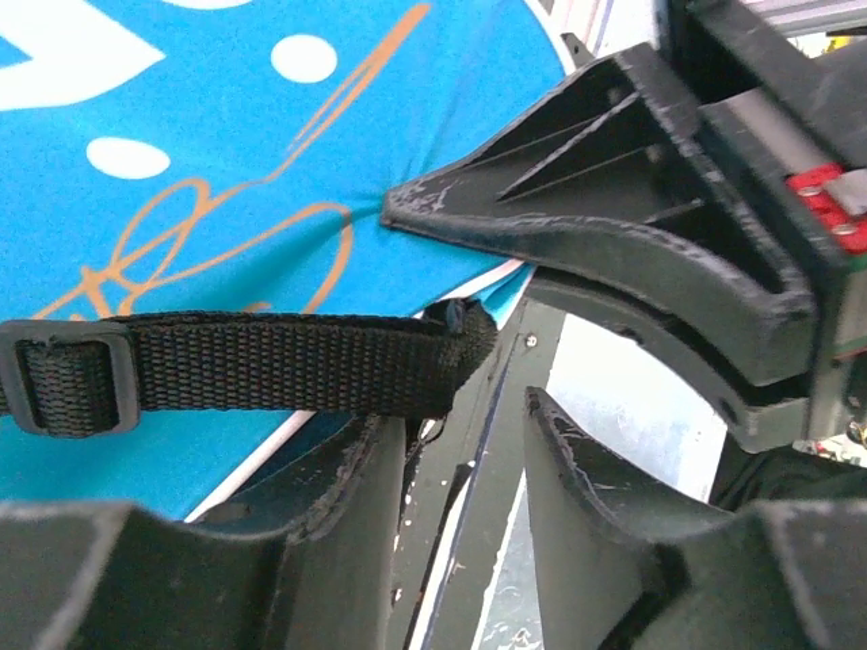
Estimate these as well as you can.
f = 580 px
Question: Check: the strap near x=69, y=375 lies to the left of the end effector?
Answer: yes

